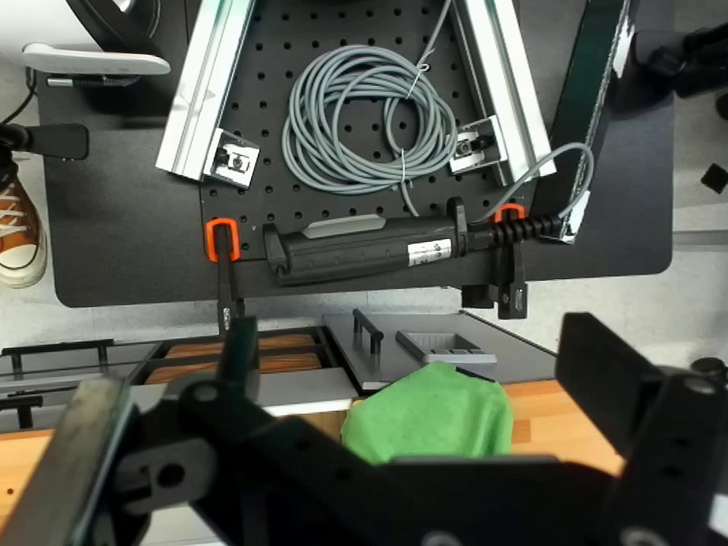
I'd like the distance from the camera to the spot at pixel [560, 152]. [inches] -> 22.4 in
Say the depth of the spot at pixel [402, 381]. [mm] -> 694 mm
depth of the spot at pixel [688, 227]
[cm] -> 153.3 cm
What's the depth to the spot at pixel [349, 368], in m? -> 0.811 m
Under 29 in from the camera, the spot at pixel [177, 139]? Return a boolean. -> True
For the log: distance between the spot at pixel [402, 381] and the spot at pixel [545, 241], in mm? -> 235 mm
